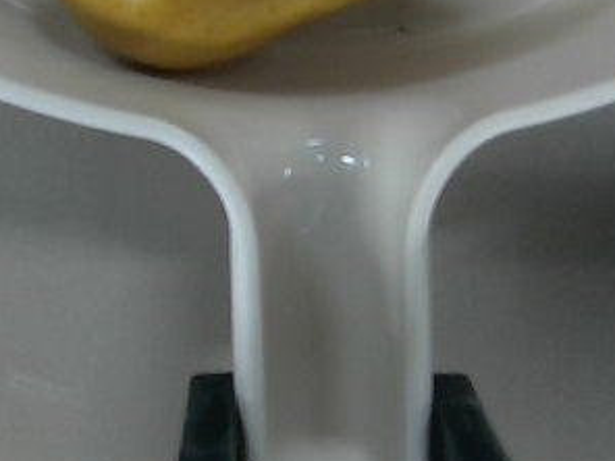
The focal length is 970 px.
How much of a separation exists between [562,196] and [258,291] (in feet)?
0.324

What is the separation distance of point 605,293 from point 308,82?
0.296 ft

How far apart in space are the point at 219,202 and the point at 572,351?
90mm

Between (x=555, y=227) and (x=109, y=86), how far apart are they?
111 mm

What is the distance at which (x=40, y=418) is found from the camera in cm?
23.6

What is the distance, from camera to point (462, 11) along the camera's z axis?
204mm

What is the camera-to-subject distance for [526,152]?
0.221 m

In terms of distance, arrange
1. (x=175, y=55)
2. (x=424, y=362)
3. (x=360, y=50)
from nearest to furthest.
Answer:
(x=424, y=362) → (x=175, y=55) → (x=360, y=50)

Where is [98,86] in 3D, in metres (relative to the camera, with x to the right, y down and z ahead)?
(-0.036, -0.025, 0.166)

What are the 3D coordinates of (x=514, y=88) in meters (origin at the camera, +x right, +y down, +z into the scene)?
(0.034, -0.024, 0.163)

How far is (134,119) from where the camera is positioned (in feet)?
0.497

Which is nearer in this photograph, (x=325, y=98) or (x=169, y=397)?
(x=325, y=98)

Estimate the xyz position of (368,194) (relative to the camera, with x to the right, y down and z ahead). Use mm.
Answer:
(10, -6, 160)

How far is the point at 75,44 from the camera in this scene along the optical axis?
0.188 meters

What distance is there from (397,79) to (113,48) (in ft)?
0.186

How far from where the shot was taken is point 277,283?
158mm

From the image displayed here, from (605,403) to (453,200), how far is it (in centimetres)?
6.2

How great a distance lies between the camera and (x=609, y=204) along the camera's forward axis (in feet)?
0.735

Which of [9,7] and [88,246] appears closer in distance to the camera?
[9,7]

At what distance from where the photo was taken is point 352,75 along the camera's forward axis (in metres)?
0.196

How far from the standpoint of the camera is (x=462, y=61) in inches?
7.83

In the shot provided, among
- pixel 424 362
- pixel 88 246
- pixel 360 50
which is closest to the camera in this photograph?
pixel 424 362

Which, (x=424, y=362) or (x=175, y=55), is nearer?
(x=424, y=362)
